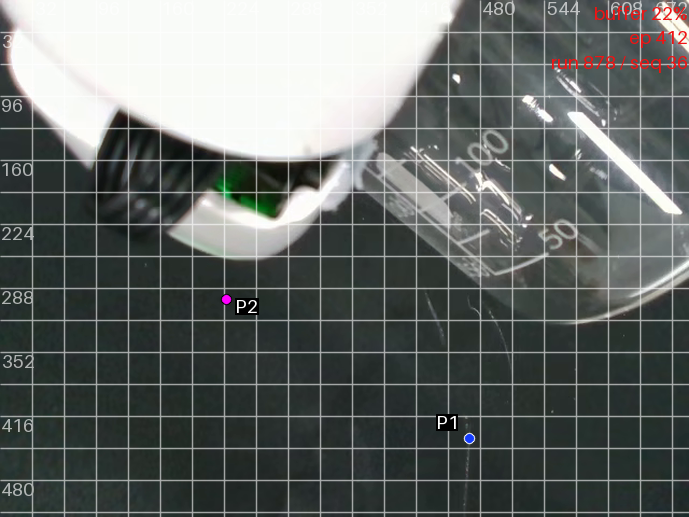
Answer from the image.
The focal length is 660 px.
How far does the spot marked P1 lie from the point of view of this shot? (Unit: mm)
approximately 308 millimeters
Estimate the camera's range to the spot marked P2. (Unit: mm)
approximately 261 millimeters
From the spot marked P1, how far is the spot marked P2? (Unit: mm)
approximately 133 millimeters
